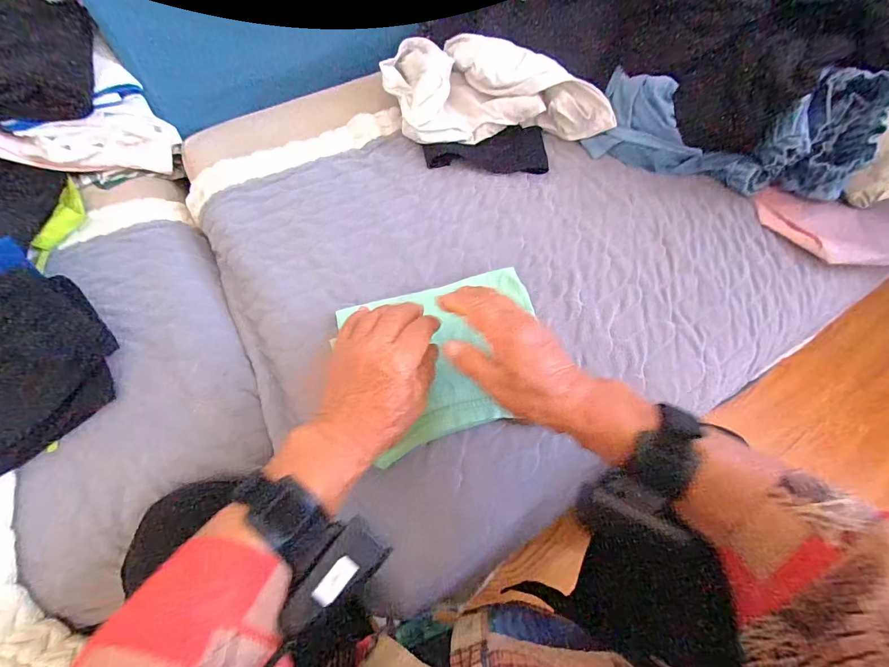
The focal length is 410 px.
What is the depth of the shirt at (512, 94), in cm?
55.0
